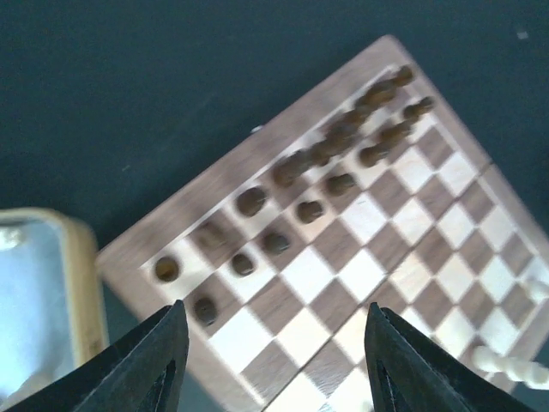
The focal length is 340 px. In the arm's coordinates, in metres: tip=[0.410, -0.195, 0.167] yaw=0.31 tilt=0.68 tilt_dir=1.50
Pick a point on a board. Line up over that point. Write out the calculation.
Board: at (433, 240)
Where the gripper would land: (221, 293)
Error right in the picture: about 0.167 m
Error up in the picture: about 0.038 m
Picture right, in the arm's axes = (cos(yaw), sin(yaw)) = (cos(0.31), sin(0.31)) = (0.952, 0.305)
Picture up, in the arm's axes = (-sin(yaw), cos(yaw)) = (-0.305, 0.952)
Move = error right * picture right + error up * picture up = 0.167 * (0.952, 0.305) + 0.038 * (-0.305, 0.952) = (0.147, 0.087) m
New position = tip + move = (0.410, -0.195) + (0.147, 0.087) = (0.557, -0.108) m
Distance to move = sqrt(0.147^2 + 0.087^2) = 0.171 m
Already lined up (within 0.02 m)? 0.171 >= 0.02, so no
